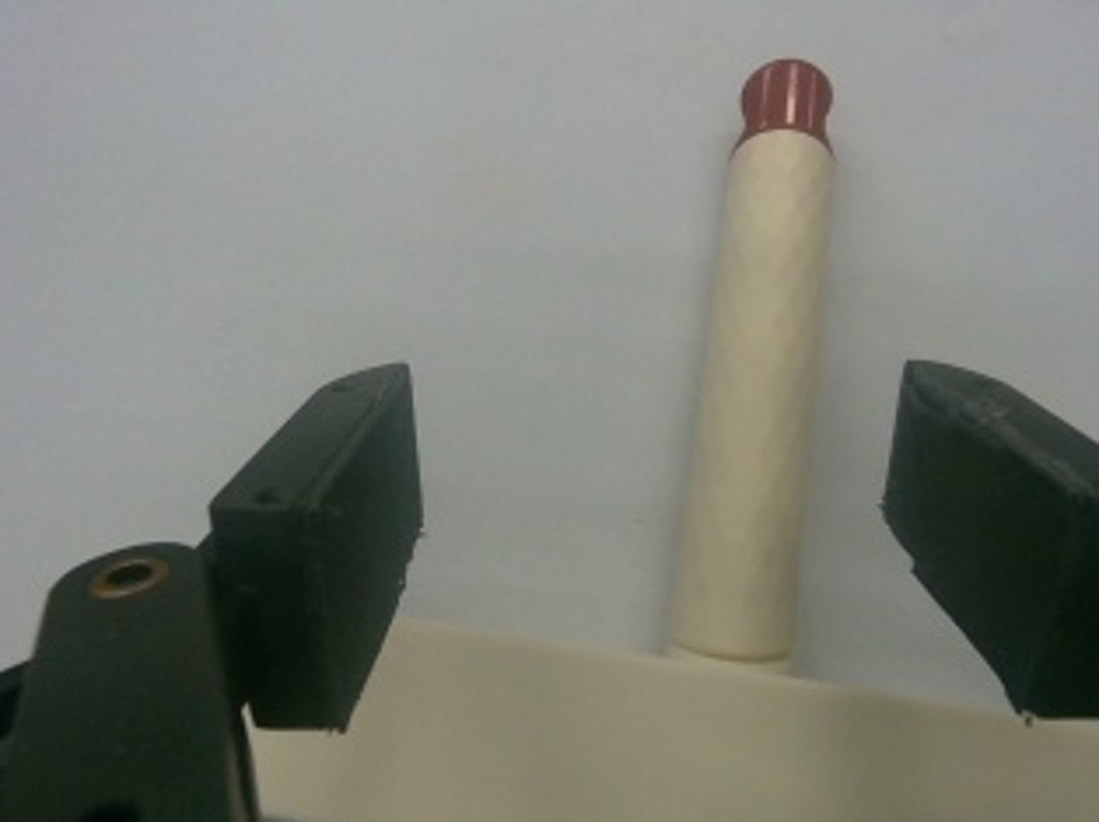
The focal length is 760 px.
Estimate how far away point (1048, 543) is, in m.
0.071
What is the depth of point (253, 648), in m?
0.069
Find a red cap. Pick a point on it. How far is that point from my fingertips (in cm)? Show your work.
Where the fingertips would meet: pixel (661, 463), depth ~ 11.2 cm
Red cap: pixel (782, 99), depth ~ 17.9 cm
Forward = object depth - fingertip depth = 17.9 - 11.2 = 6.7 cm
Right of the fingertips ~ 3.4 cm
Down from the fingertips ~ -8.2 cm
Distance = sqrt(forward**2 + right**2 + down**2) = sqrt(6.7**2 + 3.4**2 + (-8.2)**2) = 11.1 cm
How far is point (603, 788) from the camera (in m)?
0.116
